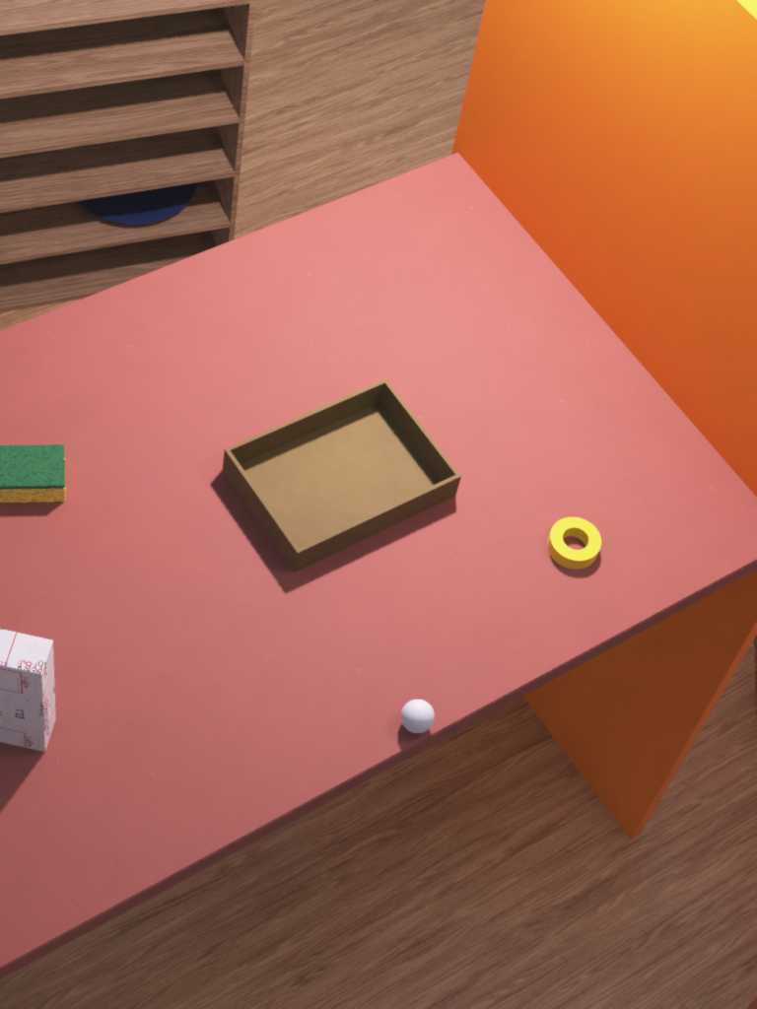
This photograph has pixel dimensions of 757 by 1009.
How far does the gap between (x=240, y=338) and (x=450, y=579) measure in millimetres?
423

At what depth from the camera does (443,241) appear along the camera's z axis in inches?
96.36

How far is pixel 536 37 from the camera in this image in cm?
227.9

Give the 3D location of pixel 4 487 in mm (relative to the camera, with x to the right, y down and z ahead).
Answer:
(-424, -20, 2104)

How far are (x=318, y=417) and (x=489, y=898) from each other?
3.222 feet

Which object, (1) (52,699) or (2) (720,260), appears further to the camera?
(2) (720,260)

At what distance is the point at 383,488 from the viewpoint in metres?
2.207

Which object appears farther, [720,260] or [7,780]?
[720,260]

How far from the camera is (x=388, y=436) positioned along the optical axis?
7.387ft

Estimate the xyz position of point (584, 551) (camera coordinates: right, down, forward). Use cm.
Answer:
(24.1, 5.5, 217.2)

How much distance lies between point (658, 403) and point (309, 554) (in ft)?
1.706

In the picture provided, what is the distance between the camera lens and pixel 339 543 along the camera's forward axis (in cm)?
213.6

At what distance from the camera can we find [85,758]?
1.964 metres

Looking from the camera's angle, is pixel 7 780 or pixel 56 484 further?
pixel 56 484

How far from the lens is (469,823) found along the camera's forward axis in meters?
2.922

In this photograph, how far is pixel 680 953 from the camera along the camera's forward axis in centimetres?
284.3

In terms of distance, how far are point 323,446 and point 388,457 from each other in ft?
0.260

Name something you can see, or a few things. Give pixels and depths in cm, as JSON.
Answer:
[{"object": "ball", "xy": [417, 715], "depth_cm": 200.3}]
